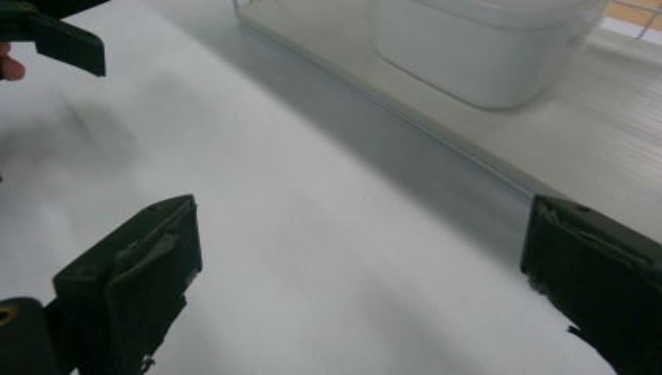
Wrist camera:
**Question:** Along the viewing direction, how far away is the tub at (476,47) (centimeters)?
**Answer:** 17.7

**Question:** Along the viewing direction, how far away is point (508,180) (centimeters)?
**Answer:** 18.6

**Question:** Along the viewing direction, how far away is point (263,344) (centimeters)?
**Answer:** 15.4

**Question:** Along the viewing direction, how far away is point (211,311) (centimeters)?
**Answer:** 16.5

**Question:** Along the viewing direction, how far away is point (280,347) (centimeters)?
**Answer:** 15.3

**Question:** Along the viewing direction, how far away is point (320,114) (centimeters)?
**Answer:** 24.0

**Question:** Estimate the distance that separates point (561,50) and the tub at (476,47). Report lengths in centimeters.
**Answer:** 4.7

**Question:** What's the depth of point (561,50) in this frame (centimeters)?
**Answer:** 18.0

